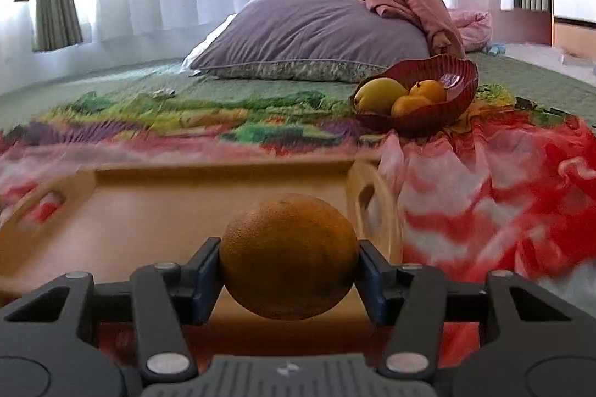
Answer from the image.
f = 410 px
Query: If the robot grabbed at the view's centre and missed the red bowl @ (430, 123), on which side of the red bowl @ (430, 123) did that attempt land, right or left?
Result: left
Query: If you read the photo like a line of English text, does the red bowl @ (430, 123) come after or before the middle?
Result: after
